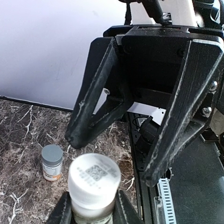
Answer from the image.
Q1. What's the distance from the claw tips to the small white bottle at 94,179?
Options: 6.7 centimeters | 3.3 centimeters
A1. 3.3 centimeters

